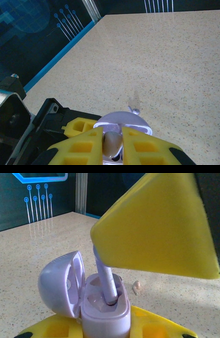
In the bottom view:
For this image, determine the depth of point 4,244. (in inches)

17.8 inches

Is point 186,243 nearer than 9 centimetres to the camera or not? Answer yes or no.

yes

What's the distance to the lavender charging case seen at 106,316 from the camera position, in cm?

6.0 centimetres

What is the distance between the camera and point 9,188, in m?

0.508 metres

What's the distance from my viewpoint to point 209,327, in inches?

11.3 inches

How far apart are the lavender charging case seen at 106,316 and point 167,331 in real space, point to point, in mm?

25 millimetres

